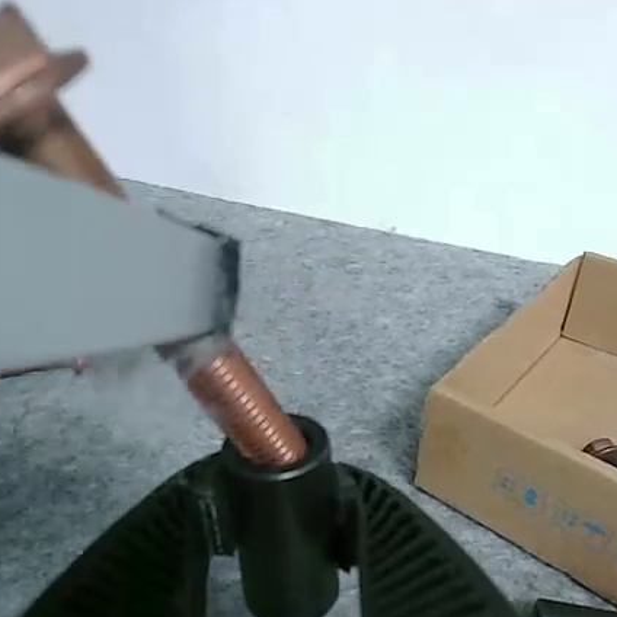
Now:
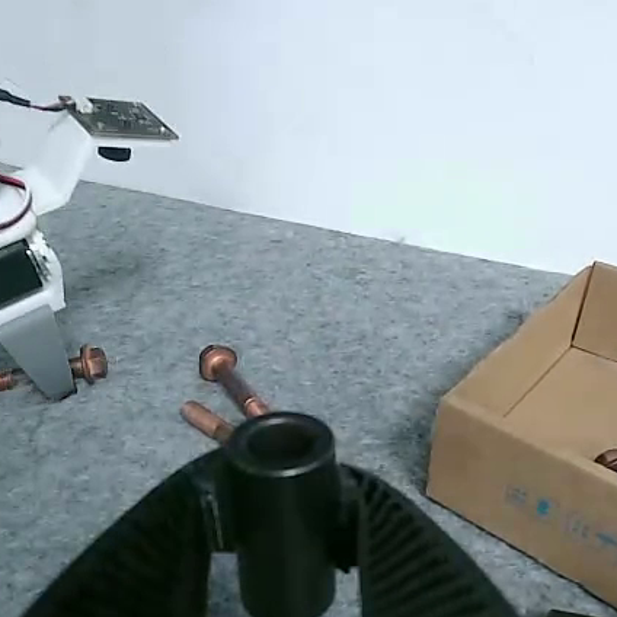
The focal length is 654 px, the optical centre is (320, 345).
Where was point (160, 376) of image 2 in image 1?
[149, 367]
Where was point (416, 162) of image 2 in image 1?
[407, 151]
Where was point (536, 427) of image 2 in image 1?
[525, 416]
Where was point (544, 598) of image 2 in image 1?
[532, 587]
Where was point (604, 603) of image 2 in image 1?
[591, 591]
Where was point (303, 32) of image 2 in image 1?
[293, 19]
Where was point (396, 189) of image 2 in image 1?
[387, 179]
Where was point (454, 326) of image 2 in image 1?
[444, 316]
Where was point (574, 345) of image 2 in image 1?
[563, 335]
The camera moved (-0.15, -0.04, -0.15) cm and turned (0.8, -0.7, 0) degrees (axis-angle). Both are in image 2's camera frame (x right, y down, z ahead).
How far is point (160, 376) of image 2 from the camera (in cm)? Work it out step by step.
Same point in image 1: (149, 367)
Lens distortion: small
With the camera's turn undone = (149, 367) rotated by (-0.8, 0.7, 0) degrees = (157, 376)
Parallax in x = 157 - 160 = -3 px, too small to triangulate
Depth ~ 34.5 cm
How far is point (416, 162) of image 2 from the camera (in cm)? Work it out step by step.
Same point in image 1: (407, 151)
Lens distortion: small
With the camera's turn undone = (407, 151) rotated by (-0.8, 0.7, 0) degrees = (415, 161)
Parallax in x = 415 - 416 = -1 px, too small to triangulate
Depth ~ 45.0 cm
